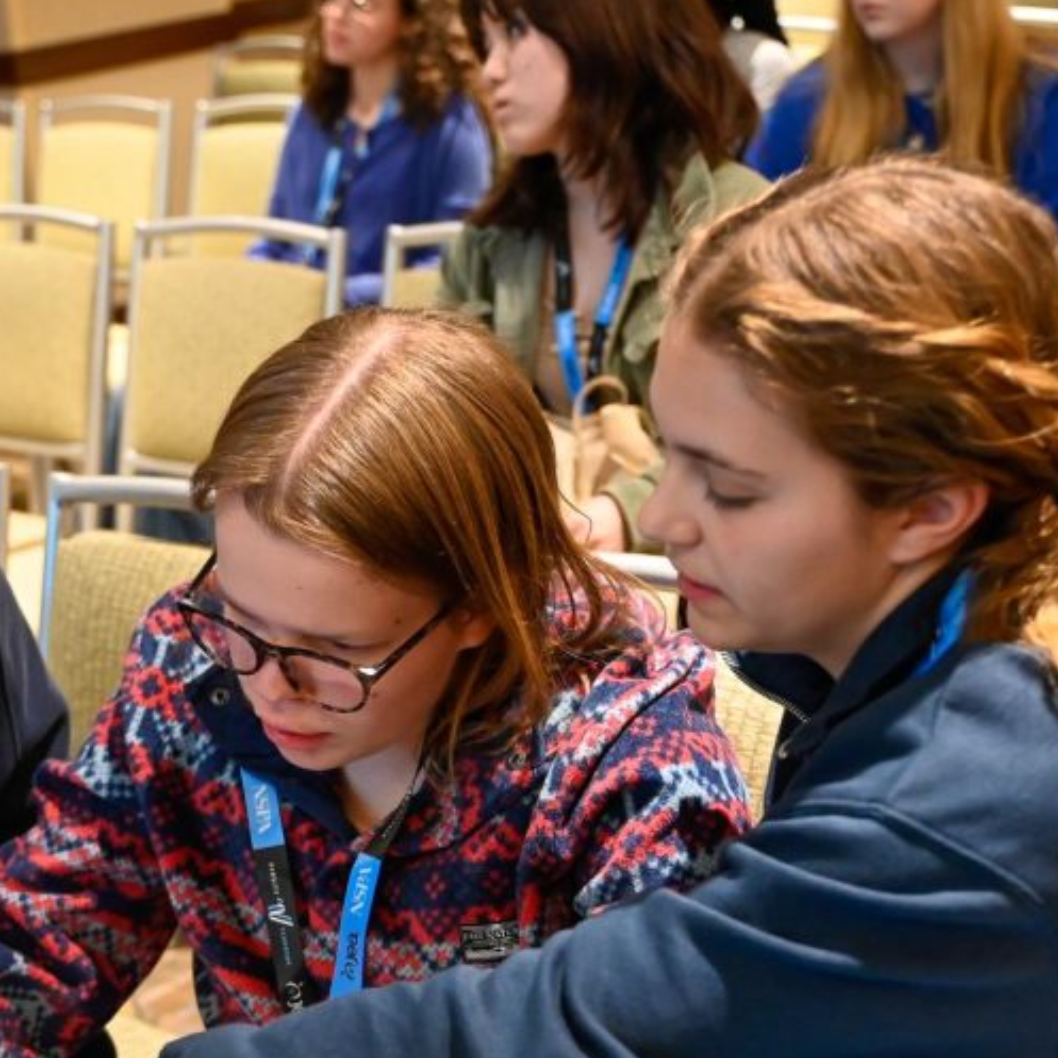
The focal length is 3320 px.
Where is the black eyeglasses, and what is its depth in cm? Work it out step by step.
Location: (294, 658)
Endpoints: (188, 631), (388, 673)
Size in pixels = sqrt((388 - 188)^2 + (673 - 631)^2) = 204 px
True size: about 9.9 cm
Depth = focal length * true size / size in pixels = 3320 * 9.9 / 204 = 161.1 cm
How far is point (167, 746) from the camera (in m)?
1.747
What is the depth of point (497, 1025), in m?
1.467
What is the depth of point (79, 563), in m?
2.248
